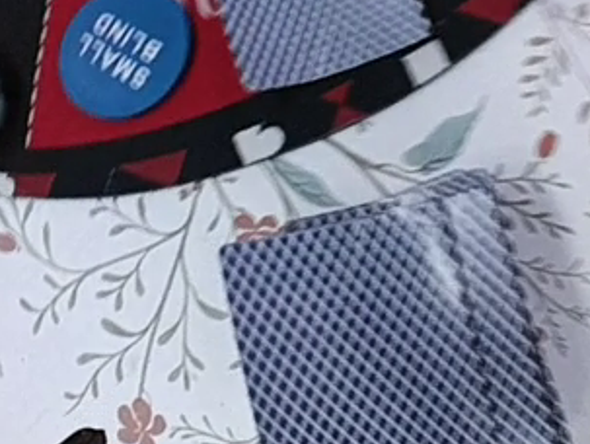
1. What's the distance from my viewpoint to point (575, 90), in centimeters?
19.3
2. camera to point (308, 308) distance pls
Answer in centimeters.
17.0
3. What's the camera's distance to point (464, 139), in centimeters?
19.8
4. Can you tell how much farther the camera is from point (252, 115) than from point (474, 390), in centimeters?
4.3
5. quick q: point (555, 10) under 9 cm from the cam? (Y/N)
N
6. What's the camera's distance to point (528, 65), in centimeters?
19.7
